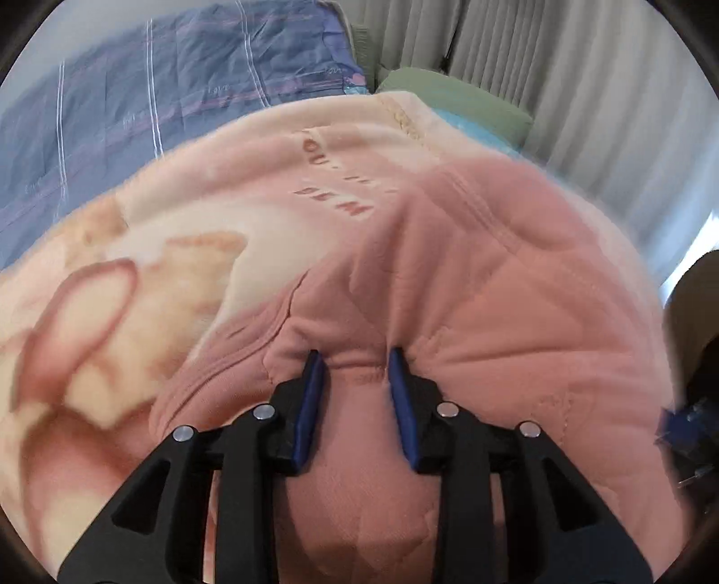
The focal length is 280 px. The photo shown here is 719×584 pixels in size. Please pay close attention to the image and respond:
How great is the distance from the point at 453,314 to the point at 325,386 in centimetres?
6.8

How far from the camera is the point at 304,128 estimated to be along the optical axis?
14.66 inches

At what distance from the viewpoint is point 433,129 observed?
1.530ft

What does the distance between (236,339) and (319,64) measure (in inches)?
35.05

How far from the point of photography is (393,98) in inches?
18.20

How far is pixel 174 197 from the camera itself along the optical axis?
26.8 centimetres

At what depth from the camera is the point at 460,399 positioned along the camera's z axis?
99mm

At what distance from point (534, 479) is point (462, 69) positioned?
107.1 cm

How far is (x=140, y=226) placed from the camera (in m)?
0.233

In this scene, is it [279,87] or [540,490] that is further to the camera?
[279,87]

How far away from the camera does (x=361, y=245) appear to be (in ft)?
0.445

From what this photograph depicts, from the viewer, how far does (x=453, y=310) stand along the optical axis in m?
0.128

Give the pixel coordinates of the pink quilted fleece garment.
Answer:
[494, 288]

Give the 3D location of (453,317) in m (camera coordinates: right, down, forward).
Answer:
(0.047, 0.011, 0.126)

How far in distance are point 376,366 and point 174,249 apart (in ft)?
0.600

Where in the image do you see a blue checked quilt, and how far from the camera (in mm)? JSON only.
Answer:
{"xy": [180, 90], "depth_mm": 474}

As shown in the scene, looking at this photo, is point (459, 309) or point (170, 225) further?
point (170, 225)

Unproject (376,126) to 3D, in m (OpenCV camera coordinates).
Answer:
(0.040, -0.298, 0.428)

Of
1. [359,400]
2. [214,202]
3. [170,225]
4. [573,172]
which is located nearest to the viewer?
[359,400]
